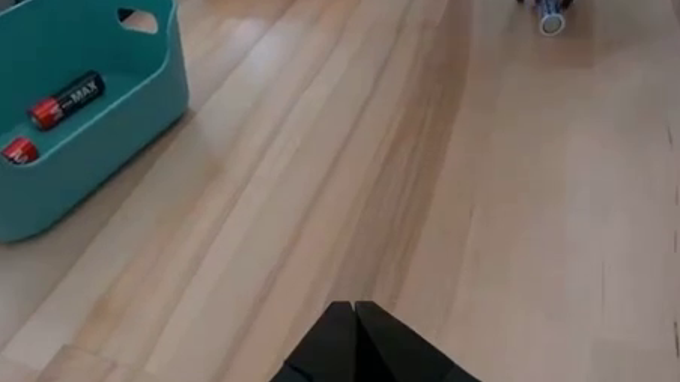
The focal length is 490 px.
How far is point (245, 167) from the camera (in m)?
0.248
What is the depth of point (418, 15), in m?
0.334
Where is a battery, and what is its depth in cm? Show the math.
Position in the image: (65, 101)
Opposite edges: (34, 122), (101, 77)
Size in pixels = sqrt((101 - 34)^2 + (122 - 77)^2) = 81 px
True size ≈ 5.0 cm
Depth = focal length * true size / size in pixels = 490 * 5.0 / 81 = 30.2 cm
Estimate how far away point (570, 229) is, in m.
0.197
